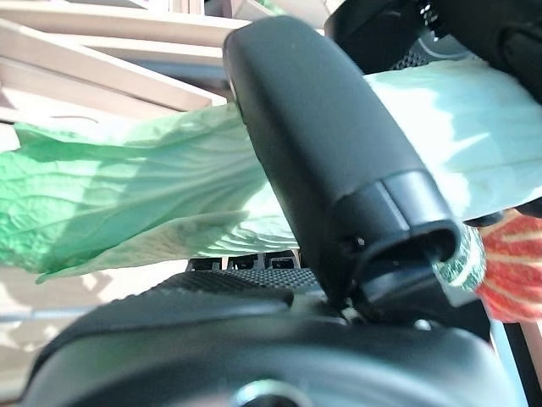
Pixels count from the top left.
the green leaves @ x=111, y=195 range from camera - 104 millimetres
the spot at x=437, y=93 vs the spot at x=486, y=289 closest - The spot at x=437, y=93
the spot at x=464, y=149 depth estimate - 91 millimetres
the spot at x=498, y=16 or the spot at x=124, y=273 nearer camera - The spot at x=498, y=16
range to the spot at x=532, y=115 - 91 millimetres
